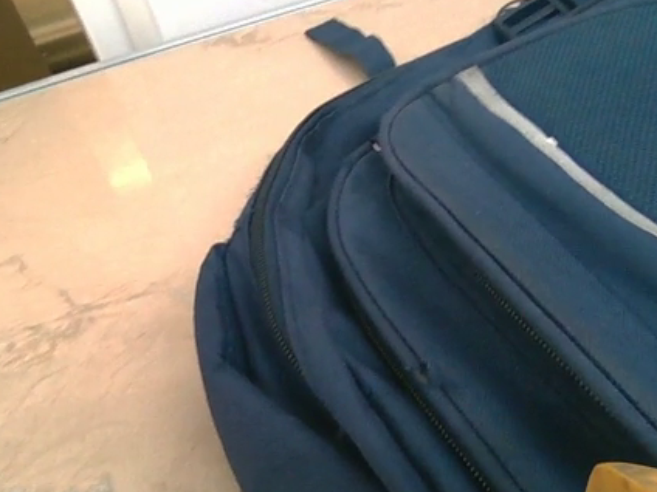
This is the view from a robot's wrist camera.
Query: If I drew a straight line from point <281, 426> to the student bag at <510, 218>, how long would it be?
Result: The 3D distance between point <281, 426> and the student bag at <510, 218> comes to 9.8 centimetres.
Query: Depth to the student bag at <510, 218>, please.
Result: Relative to the camera, the student bag at <510, 218> sits at a depth of 20.0 centimetres.
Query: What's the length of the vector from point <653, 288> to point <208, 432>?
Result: Measured point to point, point <653, 288> and point <208, 432> are 16.2 centimetres apart.
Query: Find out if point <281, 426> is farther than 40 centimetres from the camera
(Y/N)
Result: N
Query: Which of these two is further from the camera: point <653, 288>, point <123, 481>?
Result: Looking at point <653, 288> and point <123, 481>, the one further back is point <123, 481>.
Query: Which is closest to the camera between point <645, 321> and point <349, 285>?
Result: Of point <645, 321> and point <349, 285>, nearest the camera position is point <645, 321>.
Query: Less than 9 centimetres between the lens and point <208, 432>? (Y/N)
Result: N
